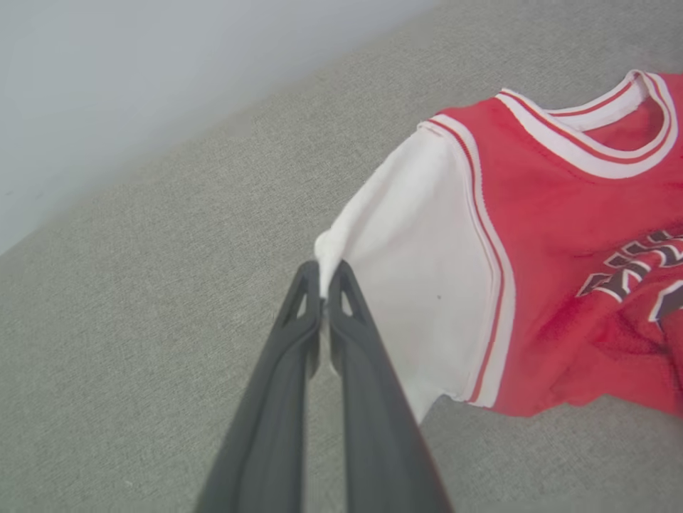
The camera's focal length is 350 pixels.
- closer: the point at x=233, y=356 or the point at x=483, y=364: point at x=483, y=364
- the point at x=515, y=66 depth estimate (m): 0.30
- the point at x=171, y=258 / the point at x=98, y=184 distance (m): 0.35
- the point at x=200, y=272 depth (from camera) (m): 0.27
